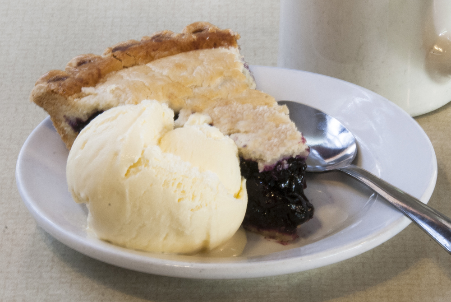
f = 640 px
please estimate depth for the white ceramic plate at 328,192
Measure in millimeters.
around 277 mm
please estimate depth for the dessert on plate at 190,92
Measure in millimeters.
around 291 mm
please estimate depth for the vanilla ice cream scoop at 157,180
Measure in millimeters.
around 234 mm
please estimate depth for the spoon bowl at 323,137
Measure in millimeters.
around 296 mm
